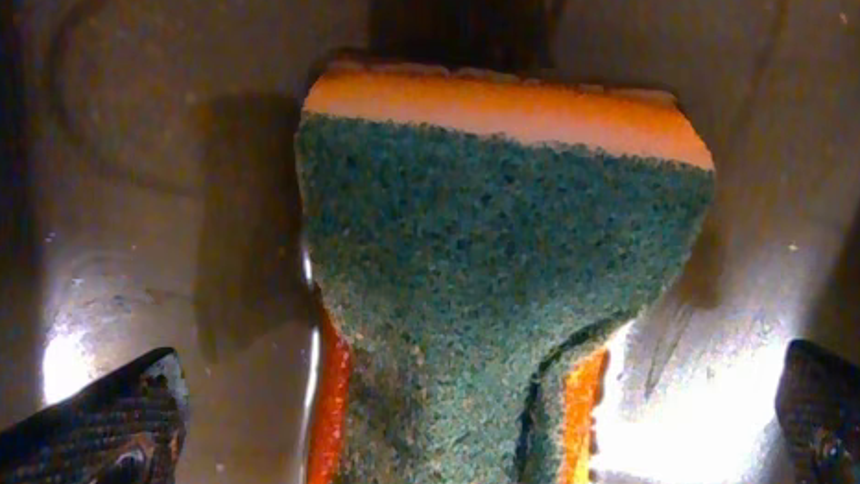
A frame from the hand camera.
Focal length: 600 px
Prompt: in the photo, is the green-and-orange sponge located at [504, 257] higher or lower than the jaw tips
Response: Higher.

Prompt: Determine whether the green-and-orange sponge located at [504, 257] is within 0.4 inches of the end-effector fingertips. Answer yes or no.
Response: No.

